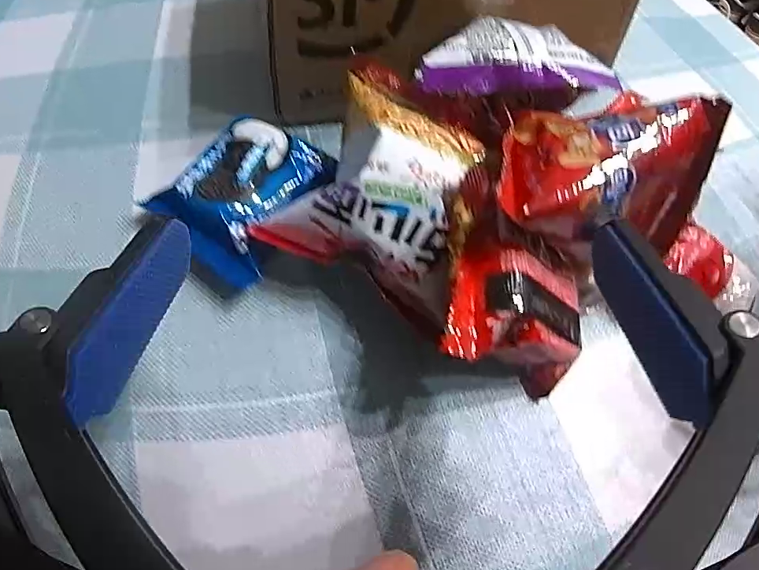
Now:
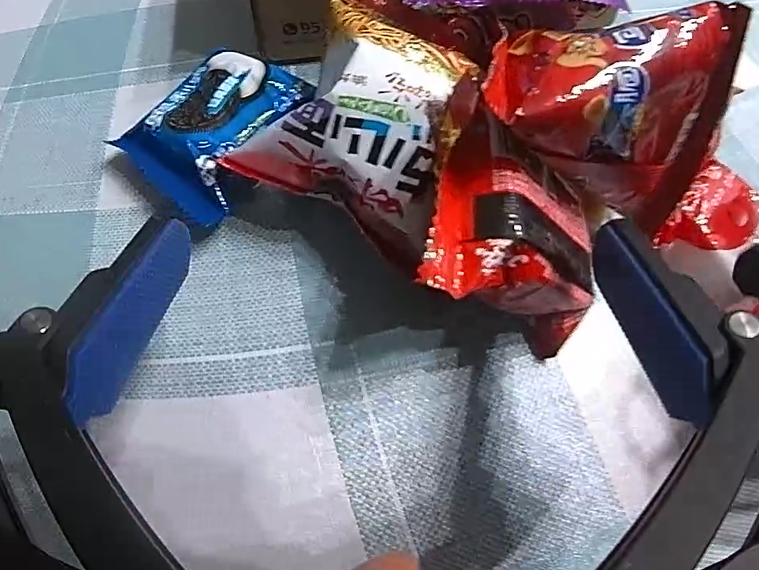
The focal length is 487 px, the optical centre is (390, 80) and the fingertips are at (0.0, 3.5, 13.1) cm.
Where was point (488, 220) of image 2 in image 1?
[497, 295]
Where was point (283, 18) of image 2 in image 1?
[301, 85]
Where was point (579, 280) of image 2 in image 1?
[570, 337]
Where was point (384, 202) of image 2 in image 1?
[404, 272]
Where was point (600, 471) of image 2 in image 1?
[585, 492]
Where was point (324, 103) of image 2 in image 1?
[351, 187]
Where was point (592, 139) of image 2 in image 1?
[585, 224]
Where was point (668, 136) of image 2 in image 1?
[652, 211]
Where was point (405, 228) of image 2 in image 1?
[422, 294]
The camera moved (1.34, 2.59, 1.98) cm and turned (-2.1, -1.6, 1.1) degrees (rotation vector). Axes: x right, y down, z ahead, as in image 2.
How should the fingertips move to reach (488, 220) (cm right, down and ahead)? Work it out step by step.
Same point in image 1: (497, 295)
Lens distortion: too large to triangulate
Depth by eye ≈ 12.7 cm
Right of the camera ≈ 2.7 cm
Down from the camera ≈ 3.8 cm
Offset = (right, down, depth) − fingertips = (2.7, 3.8, 12.7) − (0.0, 3.5, 13.1) = (2.7, 0.3, -0.4) cm
Between the fingers? maybe
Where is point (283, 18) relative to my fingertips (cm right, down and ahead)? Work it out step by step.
Same point in image 1: (301, 85)
Lens distortion: small
With the camera's turn undone = (301, 85) rotated by (2.1, 1.6, -1.1) degrees = (315, 69)
Disparity in y = 69 − 18 = 51 px
Pixels from centre = 69 − 80 = -11 px
Depth = (focal length × move down − pixels from centre × move ahead) / disparity = (487 × 2.59 − (-11) × 1.98) / 51 = (1261.33 − (-21.78)) / 51 = 1283.11 / 51 = 25.2 cm
Right of the camera = (x − centre x) × depth / focal length = (283 − 390) × 25.2 / 487 = -5.5 cm
Down from the camera = (y − centre y) × depth / focal length = (18 − 80) × 25.2 / 487 = -3.2 cm
Offset = (right, down, depth) − fingertips = (-5.5, -3.2, 25.2) − (0.0, 3.5, 13.1) = (-5.5, -6.7, 12.1) cm
Between the fingers? no
